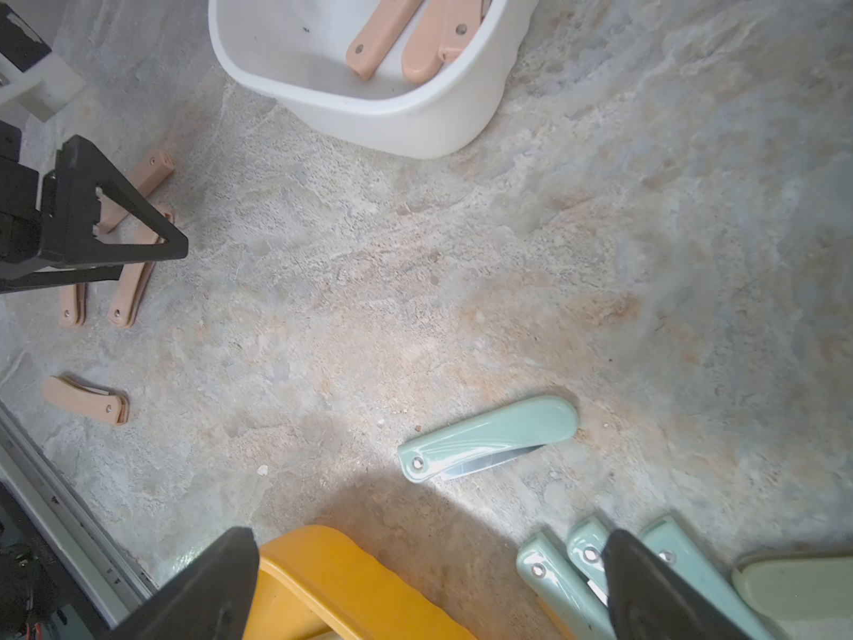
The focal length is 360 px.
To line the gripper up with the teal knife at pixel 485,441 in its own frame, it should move 0.03 metres right and 0.05 metres down.
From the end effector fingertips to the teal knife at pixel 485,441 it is 0.10 metres.
